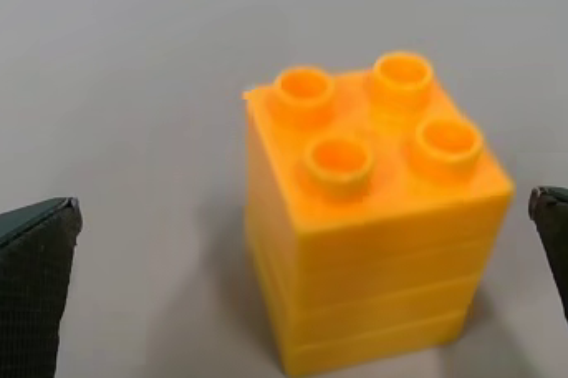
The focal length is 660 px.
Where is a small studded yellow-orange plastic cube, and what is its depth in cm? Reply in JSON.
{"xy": [371, 213], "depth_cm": 9.0}
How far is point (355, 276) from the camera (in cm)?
9.7
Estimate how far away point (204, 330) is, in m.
0.12
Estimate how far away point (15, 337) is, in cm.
7.3
